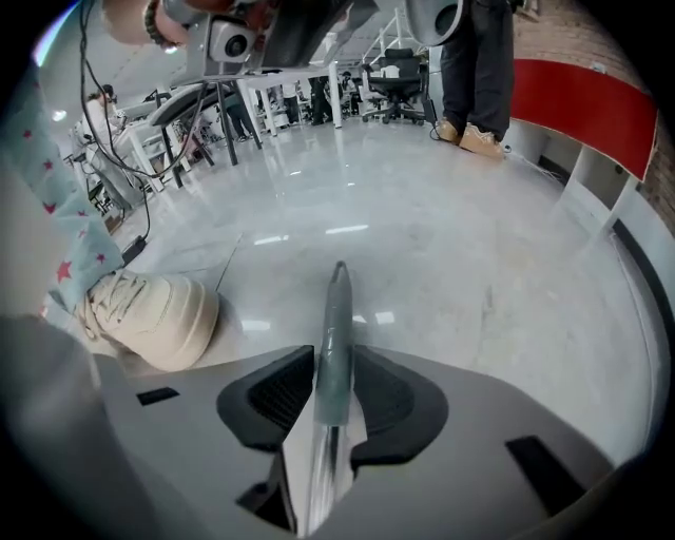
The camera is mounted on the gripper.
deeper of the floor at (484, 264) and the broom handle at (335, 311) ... the floor
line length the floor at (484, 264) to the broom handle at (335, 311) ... 0.17 m
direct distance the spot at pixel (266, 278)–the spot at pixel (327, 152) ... 0.49 m
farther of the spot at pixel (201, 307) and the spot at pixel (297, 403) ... the spot at pixel (201, 307)
